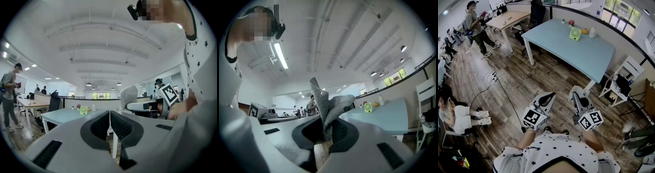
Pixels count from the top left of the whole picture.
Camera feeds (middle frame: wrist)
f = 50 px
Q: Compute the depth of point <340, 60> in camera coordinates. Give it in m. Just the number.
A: 3.36
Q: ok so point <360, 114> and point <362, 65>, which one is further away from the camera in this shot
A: point <362, 65>
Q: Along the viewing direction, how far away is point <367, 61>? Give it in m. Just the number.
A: 3.53
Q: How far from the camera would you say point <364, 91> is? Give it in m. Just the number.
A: 5.04
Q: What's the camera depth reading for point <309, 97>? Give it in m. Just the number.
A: 6.47
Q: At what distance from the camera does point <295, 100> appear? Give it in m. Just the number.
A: 5.85
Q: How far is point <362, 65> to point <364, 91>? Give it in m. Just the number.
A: 2.89
